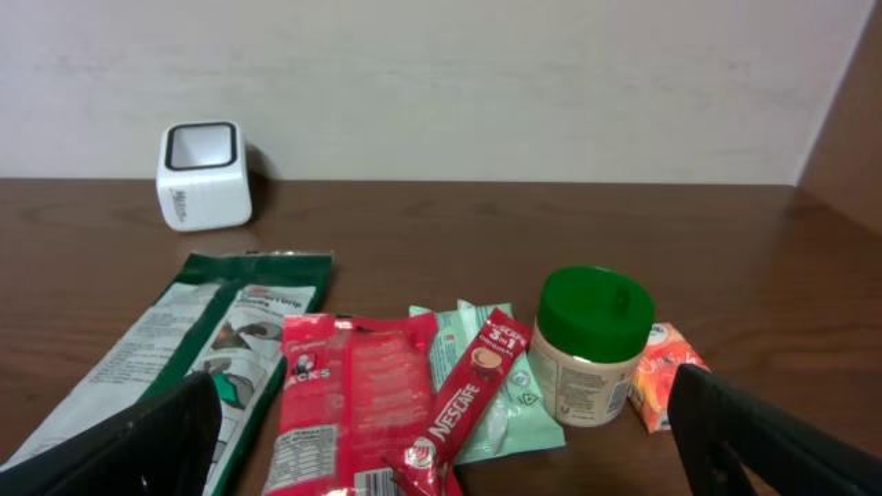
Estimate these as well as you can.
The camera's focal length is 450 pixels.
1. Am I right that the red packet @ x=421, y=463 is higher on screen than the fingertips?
no
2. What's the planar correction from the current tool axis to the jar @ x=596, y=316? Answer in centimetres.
right 8.8, then down 6.8
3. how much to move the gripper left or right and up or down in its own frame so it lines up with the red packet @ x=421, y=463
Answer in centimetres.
left 0.8, then down 12.2
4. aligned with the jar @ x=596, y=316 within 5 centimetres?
no
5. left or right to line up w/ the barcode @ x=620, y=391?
right
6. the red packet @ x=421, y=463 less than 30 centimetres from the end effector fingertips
yes
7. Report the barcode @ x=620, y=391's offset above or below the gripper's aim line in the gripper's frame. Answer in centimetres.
down 12.1
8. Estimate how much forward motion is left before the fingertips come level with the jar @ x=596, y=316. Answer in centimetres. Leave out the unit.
14.0
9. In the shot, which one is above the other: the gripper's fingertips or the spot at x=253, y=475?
the gripper's fingertips
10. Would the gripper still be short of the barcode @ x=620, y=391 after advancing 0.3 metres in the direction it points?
no
